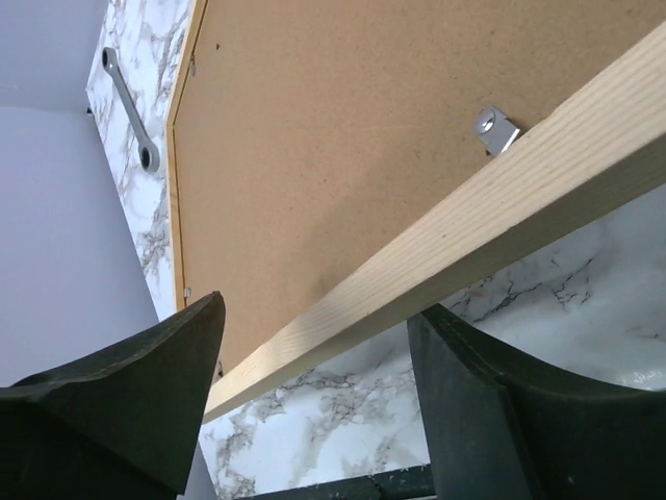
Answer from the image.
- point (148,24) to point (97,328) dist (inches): 16.8
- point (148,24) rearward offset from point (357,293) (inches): 15.6
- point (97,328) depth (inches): 23.6
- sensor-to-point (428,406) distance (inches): 4.9
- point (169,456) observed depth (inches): 3.9
